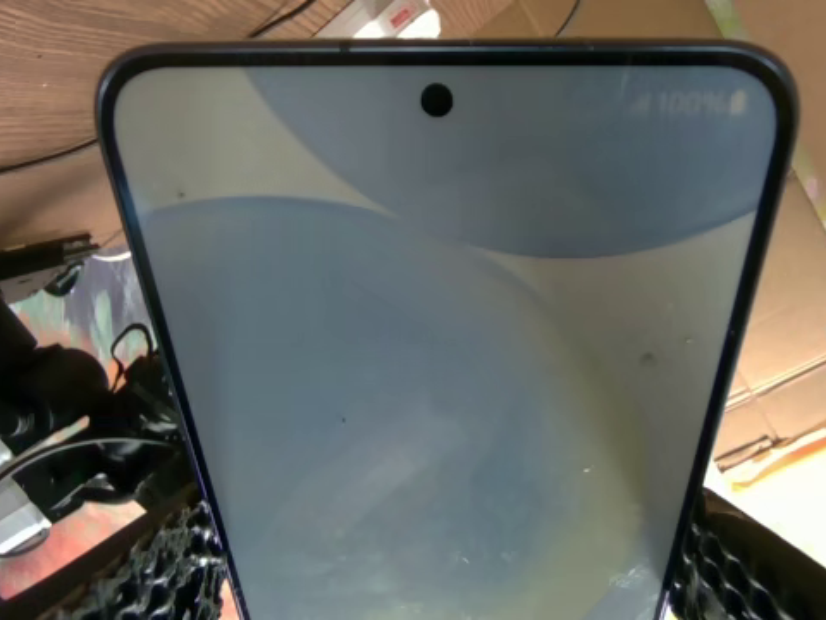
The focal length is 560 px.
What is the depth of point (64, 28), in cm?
30.1
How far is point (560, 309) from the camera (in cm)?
6.7
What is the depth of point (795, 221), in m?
0.875
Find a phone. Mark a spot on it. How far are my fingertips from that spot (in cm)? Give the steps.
Where the fingertips would meet: at (451, 509), depth ~ 9.5 cm
Phone: at (446, 226), depth ~ 6.2 cm
Forward = object depth - fingertip depth = 6.2 - 9.5 = -3.3 cm
Right of the fingertips ~ 0.0 cm
Down from the fingertips ~ -4.3 cm
Total distance = sqrt(forward**2 + right**2 + down**2) = sqrt((-3.3)**2 + 0.0**2 + (-4.3)**2) = 5.4 cm
